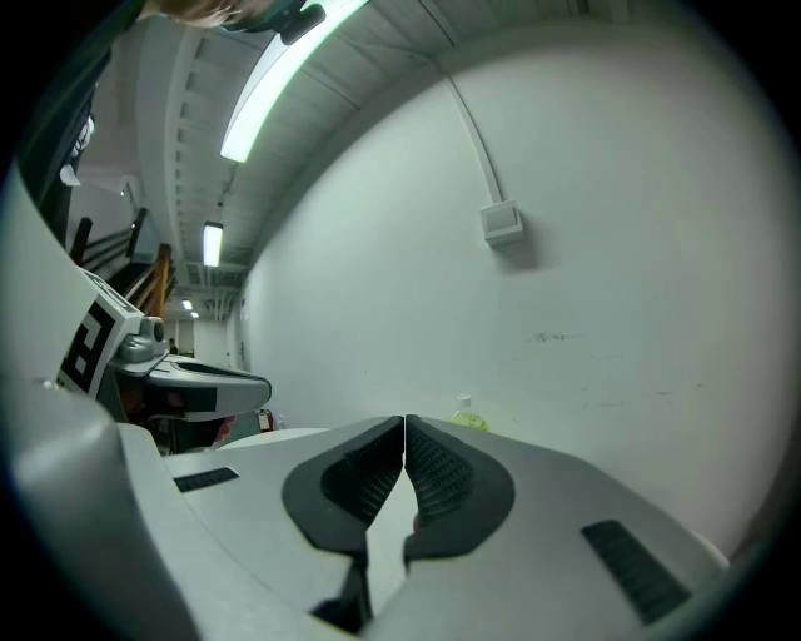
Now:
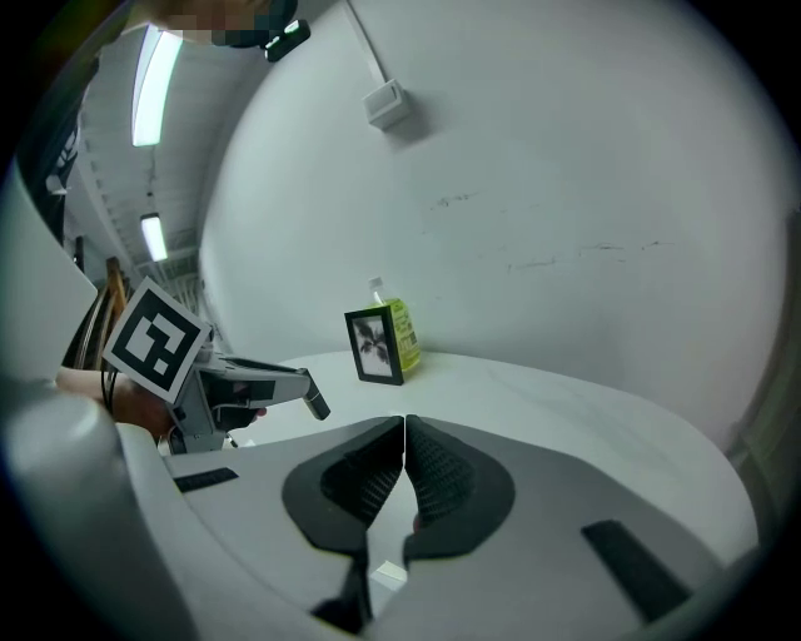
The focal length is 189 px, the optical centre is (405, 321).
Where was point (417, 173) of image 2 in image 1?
[520, 302]
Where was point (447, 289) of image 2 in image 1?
[526, 415]
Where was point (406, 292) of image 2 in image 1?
[488, 411]
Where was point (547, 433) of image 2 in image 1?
hidden
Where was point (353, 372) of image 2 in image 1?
hidden
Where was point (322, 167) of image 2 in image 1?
[416, 259]
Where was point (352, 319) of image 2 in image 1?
hidden
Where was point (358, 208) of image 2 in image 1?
[451, 315]
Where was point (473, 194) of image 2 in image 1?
[569, 336]
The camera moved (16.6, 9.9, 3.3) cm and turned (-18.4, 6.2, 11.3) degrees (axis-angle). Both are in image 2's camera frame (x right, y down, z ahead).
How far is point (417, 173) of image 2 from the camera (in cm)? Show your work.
Same point in image 1: (520, 302)
Lens distortion: too large to triangulate
Estimated depth ≈ 33.6 cm
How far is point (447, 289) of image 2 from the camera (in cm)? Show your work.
Same point in image 1: (526, 415)
Lens distortion: too large to triangulate
Estimated depth ≈ 39.8 cm
